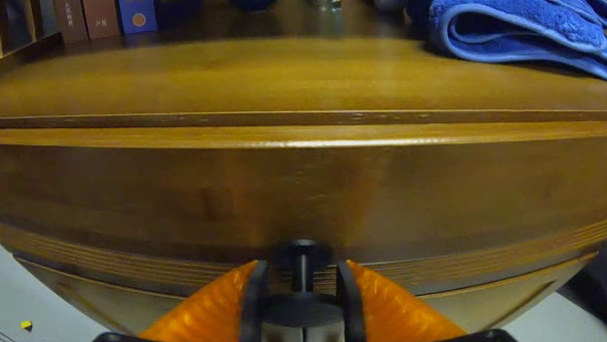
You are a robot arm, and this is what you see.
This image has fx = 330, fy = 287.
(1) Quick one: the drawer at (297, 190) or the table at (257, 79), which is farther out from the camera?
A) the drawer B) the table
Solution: B
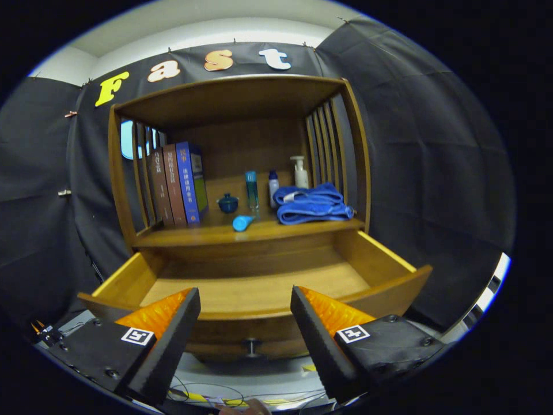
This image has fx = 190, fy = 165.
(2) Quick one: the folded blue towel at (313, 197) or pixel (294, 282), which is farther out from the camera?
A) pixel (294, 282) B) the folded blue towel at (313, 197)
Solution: B
